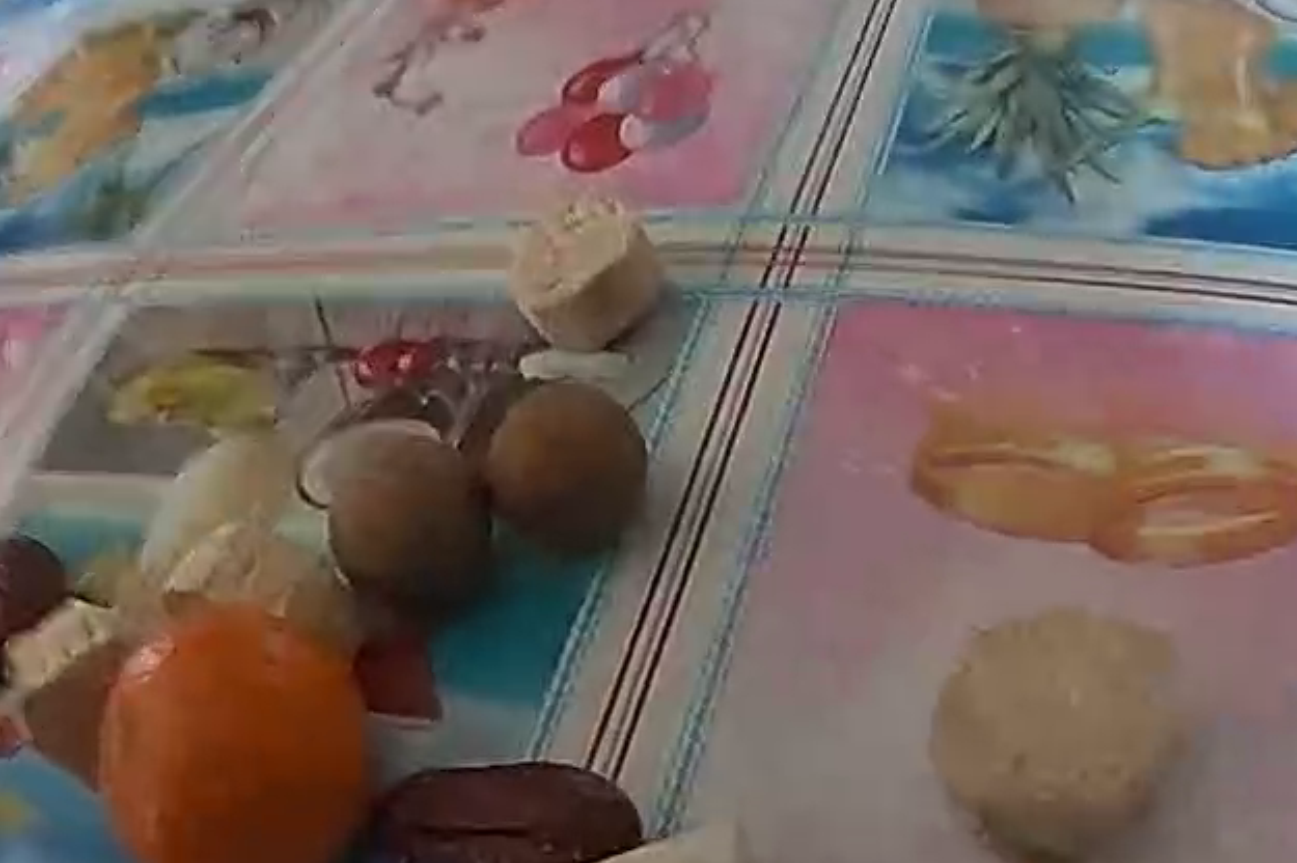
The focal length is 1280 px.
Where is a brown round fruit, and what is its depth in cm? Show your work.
Position in the image: (563, 461)
Endpoints: (532, 540), (604, 395)
Span in the image = sqrt((604 - 532)^2 + (540 - 395)^2) = 162 px
Physical span: about 2.1 cm
Depth = focal length * physical span / span in the image = 1280 * 2.1 / 162 = 16.6 cm
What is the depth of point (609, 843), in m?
0.132
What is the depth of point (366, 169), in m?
0.251
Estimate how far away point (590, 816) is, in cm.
13.4
